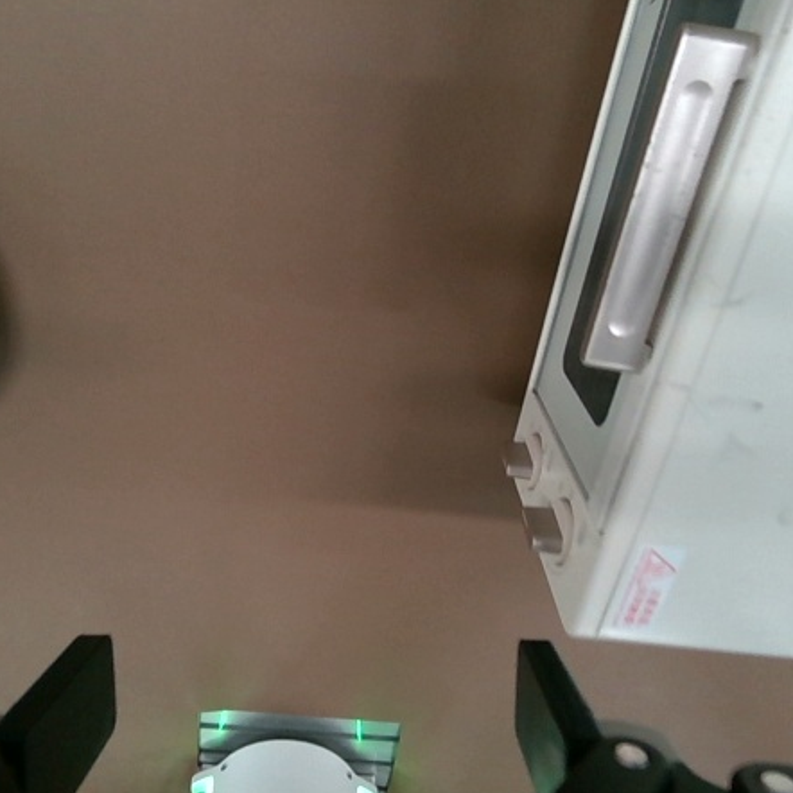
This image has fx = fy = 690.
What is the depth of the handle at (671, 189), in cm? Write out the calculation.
Actual size: about 13.2 cm
Opposite edges: (615, 370), (722, 29)
Size in pixels = sqrt((722 - 615)^2 + (370 - 29)^2) = 357 px
Distance = focal length * actual size / size in pixels = 690 * 13.2 / 357 = 25.5 cm
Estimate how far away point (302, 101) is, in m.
0.42
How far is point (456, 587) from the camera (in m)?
0.60
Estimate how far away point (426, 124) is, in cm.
42.6
